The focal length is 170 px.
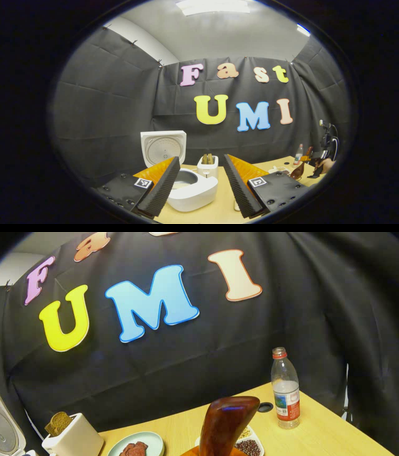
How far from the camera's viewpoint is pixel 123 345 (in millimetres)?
686

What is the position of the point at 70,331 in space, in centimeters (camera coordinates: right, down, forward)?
(-62.2, -10.7, 65.0)

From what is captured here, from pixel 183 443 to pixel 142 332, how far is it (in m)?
0.510

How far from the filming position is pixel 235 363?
27.75 inches

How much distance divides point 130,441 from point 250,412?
0.550 meters

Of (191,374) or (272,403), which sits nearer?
(272,403)

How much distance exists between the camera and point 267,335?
2.288 feet

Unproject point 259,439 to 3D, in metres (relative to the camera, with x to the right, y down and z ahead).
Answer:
(0.140, 0.248, 0.318)

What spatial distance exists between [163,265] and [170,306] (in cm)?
23.4

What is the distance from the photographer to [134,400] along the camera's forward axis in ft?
2.296

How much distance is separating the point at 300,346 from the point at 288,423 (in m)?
0.464

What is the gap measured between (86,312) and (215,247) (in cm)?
67.1

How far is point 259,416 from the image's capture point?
1.347 ft

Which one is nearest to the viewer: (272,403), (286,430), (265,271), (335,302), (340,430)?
(340,430)

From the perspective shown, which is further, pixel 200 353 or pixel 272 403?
pixel 200 353

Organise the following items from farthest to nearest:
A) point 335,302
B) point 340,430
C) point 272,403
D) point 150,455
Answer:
point 335,302, point 272,403, point 150,455, point 340,430

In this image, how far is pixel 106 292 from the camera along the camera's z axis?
66.5 cm

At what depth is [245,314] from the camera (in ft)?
2.271

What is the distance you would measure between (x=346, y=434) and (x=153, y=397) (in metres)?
0.725

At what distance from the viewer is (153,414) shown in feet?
2.325

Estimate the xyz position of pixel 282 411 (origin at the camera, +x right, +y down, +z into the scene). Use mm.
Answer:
(184, 164, 315)

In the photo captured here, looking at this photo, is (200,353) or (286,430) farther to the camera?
(200,353)

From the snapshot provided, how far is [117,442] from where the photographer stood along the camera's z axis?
466mm
